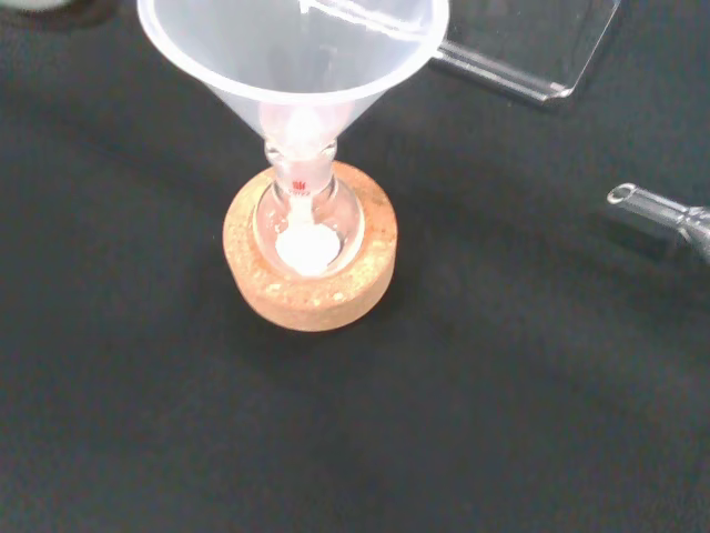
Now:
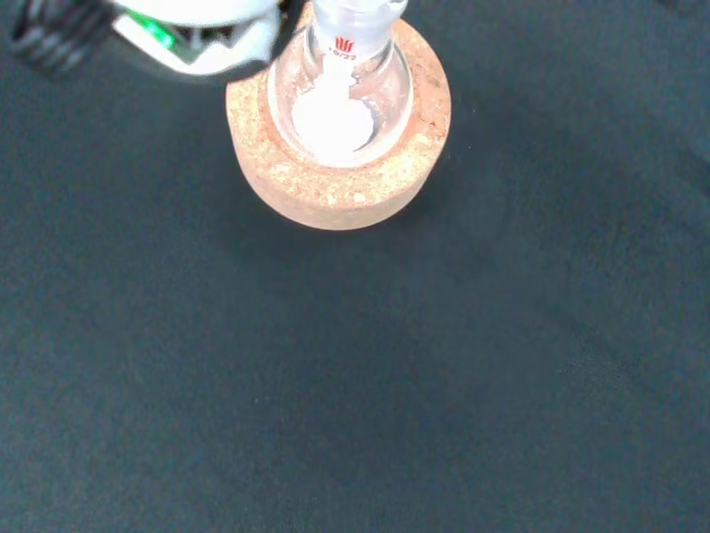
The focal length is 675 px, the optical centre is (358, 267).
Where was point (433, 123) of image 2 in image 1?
[383, 231]
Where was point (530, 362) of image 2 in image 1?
[508, 404]
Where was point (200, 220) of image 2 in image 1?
[219, 344]
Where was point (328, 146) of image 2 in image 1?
[307, 263]
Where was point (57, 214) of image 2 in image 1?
[106, 363]
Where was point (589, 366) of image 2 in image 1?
[558, 399]
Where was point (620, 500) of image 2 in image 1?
[611, 506]
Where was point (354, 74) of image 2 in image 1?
[313, 205]
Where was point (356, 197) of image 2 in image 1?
[335, 296]
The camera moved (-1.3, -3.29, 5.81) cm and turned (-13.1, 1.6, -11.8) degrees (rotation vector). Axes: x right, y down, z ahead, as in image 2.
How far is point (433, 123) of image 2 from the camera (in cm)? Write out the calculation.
Match in image 1: (383, 231)
Lens distortion: small
Without the rotation = (383, 231) rotated by (13.1, -1.6, 11.8) degrees = (388, 77)
Parallax in y = 77 - 123 = -46 px
Pixels from centre = 77 - 267 = -190 px
Depth = (focal length * move down - pixels from centre * move ahead) / parallax = (675 * (-3.29) - (-190) * 5.81) / (-46) = (-2220.75 - (-1103.9)) / (-46) = -1116.85 / (-46) = 24.3 cm
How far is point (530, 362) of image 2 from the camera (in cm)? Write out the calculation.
Match in image 1: (508, 404)
Lens distortion: small
Without the rotation = (508, 404) rotated by (13.1, -1.6, 11.8) degrees = (470, 273)
Parallax in y = 273 - 362 = -89 px
Pixels from centre = 273 - 267 = 6 px
Depth = (focal length * move down - pixels from centre * move ahead) / parallax = (675 * (-3.29) - 6 * 5.81) / (-89) = (-2220.75 - 34.86) / (-89) = -2255.61 / (-89) = 25.3 cm
